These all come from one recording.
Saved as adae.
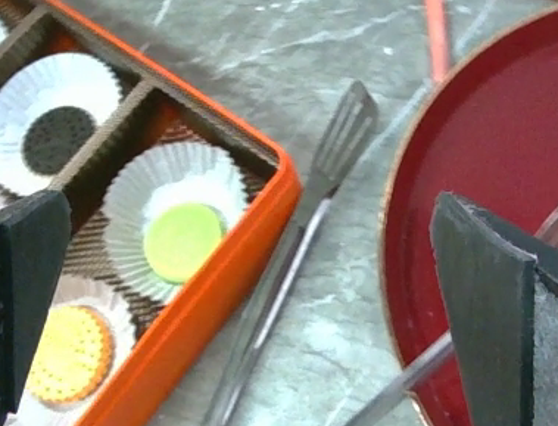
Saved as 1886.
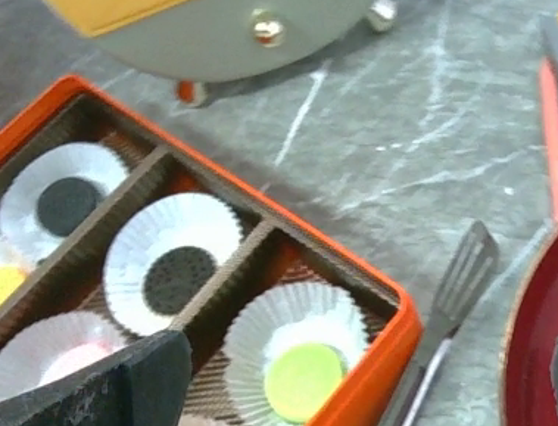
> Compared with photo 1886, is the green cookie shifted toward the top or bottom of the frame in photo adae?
top
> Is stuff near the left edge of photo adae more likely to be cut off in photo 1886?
no
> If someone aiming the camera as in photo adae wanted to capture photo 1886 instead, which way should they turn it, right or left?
left
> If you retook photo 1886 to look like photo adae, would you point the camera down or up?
down
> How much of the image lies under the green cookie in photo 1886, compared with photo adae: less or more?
less
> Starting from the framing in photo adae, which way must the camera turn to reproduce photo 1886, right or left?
left
